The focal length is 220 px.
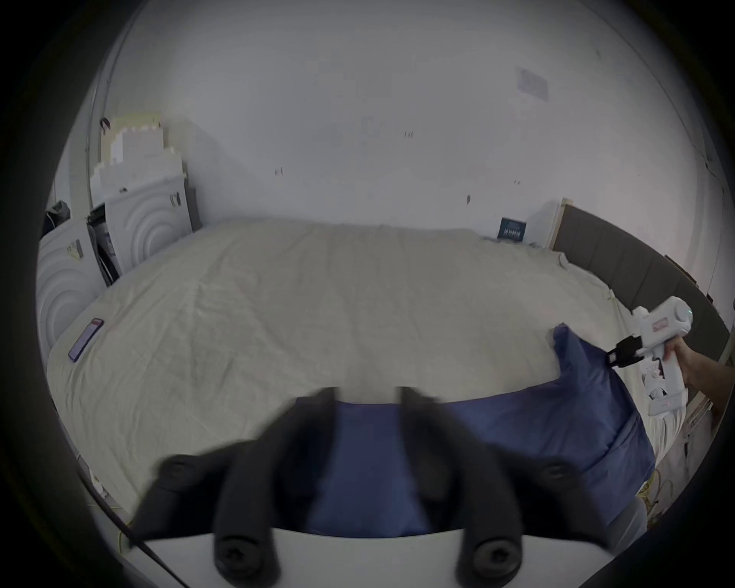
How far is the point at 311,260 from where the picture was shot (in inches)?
24.07

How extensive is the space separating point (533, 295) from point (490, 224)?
663 millimetres

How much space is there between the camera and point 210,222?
1107 mm

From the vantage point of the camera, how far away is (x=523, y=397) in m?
0.265

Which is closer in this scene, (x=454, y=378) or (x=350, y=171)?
(x=454, y=378)

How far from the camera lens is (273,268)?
0.558 m

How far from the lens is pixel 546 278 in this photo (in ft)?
2.031

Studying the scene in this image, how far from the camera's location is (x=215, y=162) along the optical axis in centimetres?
90.1

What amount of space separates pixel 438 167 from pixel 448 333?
0.880 metres

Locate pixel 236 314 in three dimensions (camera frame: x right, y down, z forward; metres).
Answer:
(-0.270, 0.040, 0.393)

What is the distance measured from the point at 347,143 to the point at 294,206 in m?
0.426

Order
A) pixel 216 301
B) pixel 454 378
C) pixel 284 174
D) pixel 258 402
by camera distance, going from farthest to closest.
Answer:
pixel 284 174 → pixel 216 301 → pixel 454 378 → pixel 258 402

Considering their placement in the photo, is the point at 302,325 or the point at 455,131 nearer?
the point at 302,325

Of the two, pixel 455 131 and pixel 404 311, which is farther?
pixel 455 131

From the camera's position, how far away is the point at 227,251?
651 mm

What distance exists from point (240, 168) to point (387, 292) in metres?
1.111

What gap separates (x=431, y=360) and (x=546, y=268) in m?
0.757

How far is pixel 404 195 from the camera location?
0.996 meters

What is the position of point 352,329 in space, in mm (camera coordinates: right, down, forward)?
(-28, 63, 387)

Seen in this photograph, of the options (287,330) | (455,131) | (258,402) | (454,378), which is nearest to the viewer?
(258,402)

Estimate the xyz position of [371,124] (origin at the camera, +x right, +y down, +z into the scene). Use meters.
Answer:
(0.015, -0.797, 0.814)

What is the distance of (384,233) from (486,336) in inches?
24.12

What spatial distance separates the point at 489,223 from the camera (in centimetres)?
102.5
